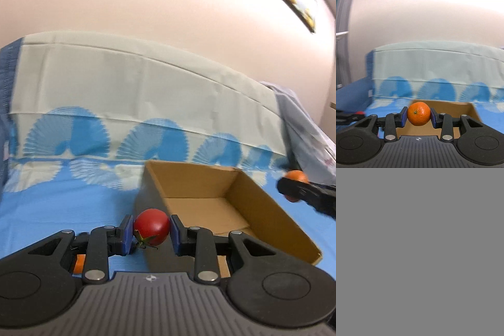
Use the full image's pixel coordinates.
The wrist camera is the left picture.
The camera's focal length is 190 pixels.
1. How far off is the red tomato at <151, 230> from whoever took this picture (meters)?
0.134 meters or so.
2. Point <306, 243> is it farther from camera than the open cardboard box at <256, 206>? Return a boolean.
false
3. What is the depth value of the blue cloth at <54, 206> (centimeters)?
It's 37.9 centimeters away.
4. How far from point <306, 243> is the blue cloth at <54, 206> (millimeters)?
About 568 millimeters, straight-line.
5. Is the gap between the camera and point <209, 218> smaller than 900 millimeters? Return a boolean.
true
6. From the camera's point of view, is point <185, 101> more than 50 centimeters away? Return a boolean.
true
